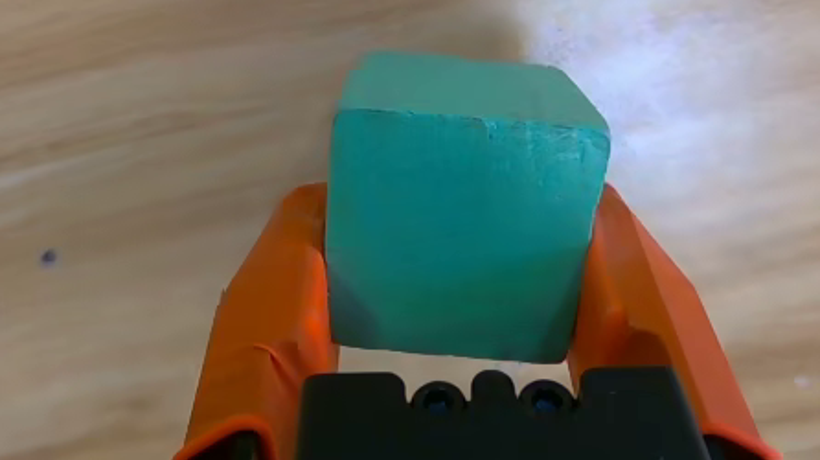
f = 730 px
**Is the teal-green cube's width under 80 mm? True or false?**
true

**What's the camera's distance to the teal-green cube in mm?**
106 mm

